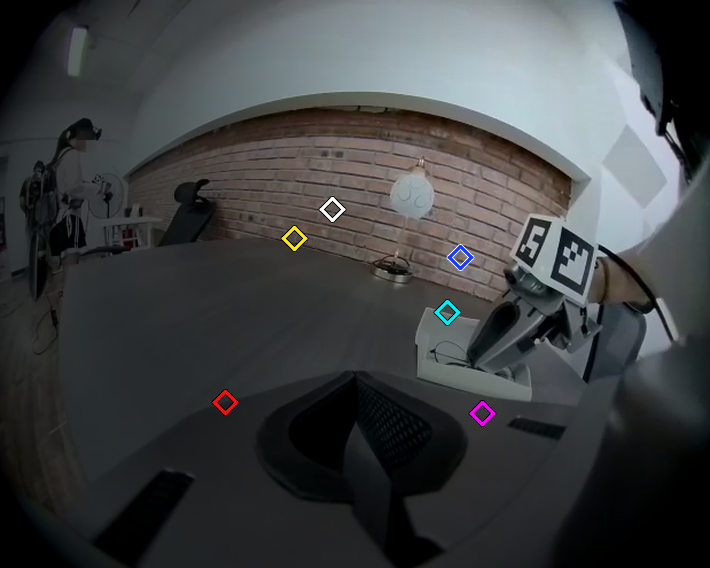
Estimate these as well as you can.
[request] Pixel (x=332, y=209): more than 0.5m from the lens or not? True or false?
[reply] true
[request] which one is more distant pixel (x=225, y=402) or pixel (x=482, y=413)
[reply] pixel (x=482, y=413)
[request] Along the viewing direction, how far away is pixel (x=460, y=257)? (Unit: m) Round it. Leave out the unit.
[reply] 0.65
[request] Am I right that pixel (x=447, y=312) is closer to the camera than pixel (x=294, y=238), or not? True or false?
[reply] true
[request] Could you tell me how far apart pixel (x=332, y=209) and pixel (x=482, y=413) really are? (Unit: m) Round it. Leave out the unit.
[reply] 0.81
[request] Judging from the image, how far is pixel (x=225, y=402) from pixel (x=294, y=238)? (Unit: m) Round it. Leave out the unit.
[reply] 0.82
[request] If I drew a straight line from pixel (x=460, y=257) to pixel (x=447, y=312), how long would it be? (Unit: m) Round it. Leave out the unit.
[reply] 0.36
